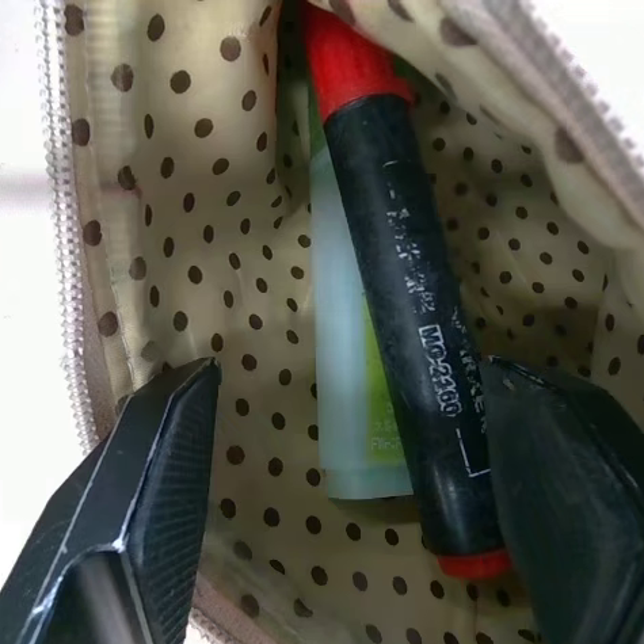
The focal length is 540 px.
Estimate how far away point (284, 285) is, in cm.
12.9
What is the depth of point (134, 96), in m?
0.08
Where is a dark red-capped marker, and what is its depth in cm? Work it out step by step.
Position in the image: (410, 284)
Opposite edges: (366, 297), (453, 276)
Apparent span = √((453 − 366)² + (297 − 276)²) = 89 px
Actual span ≈ 1.9 cm
Depth = focal length × actual span / apparent span = 540 × 1.9 / 89 = 11.5 cm
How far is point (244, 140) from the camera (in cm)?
10.9
